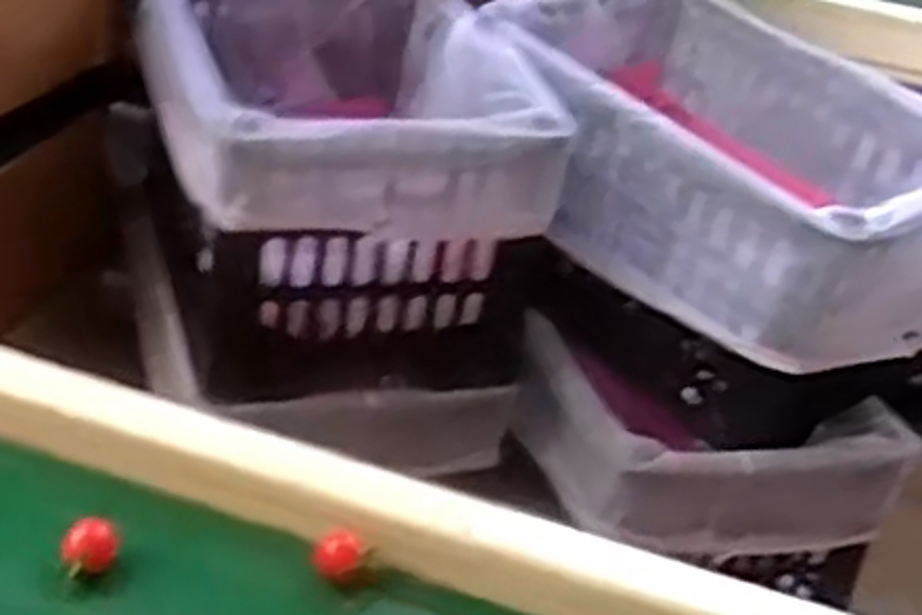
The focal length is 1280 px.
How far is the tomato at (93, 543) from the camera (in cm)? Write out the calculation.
Edges: (89, 516), (89, 576)
Real size ≈ 2.8 cm
Size in pixels = 576 - 516 = 60 px
Depth = focal length × real size / size in pixels = 1280 × 2.8 / 60 = 59.7 cm
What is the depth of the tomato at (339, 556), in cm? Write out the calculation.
Edges: (311, 555), (367, 555)
Real size ≈ 2.7 cm
Size in pixels = 367 - 311 = 56 px
Depth = focal length × real size / size in pixels = 1280 × 2.7 / 56 = 61.7 cm
